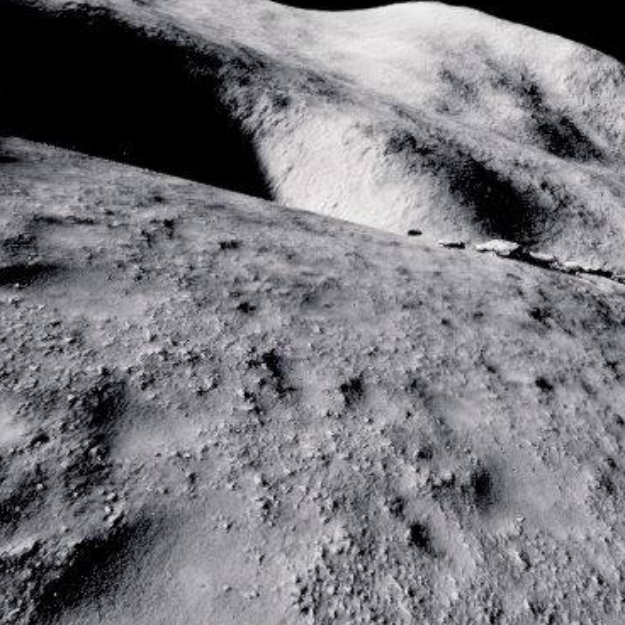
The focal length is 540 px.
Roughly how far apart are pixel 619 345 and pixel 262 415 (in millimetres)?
10677

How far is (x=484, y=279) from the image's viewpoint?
13.9m

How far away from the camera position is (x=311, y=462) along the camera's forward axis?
516cm

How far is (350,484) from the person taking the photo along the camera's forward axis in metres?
5.05

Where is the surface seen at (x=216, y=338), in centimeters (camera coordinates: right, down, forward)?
(-116, 36, 668)

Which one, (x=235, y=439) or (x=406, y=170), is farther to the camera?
(x=406, y=170)

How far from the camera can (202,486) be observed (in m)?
4.41

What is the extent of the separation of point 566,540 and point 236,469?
11.7 feet

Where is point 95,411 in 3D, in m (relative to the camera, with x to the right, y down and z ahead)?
(-1.93, 0.91, 4.80)

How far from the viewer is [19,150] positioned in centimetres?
1043

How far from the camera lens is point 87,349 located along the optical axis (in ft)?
18.4

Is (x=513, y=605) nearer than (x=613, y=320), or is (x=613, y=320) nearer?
(x=513, y=605)

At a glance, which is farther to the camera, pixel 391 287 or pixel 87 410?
pixel 391 287

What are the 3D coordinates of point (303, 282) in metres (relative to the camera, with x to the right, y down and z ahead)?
(-0.15, -0.44, 9.33)

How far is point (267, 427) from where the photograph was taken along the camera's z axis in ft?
17.8

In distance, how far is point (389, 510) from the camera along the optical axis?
490 cm

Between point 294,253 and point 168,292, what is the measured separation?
3.61 m

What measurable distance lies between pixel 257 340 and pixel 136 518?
3362mm

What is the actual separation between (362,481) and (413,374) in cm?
280

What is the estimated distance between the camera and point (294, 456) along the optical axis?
5.16m

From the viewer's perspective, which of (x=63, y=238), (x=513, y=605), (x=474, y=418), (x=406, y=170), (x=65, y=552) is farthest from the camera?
(x=406, y=170)

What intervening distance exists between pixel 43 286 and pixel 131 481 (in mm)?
3183

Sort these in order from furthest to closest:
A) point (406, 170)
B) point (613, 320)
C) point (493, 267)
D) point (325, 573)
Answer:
point (406, 170) > point (493, 267) > point (613, 320) > point (325, 573)
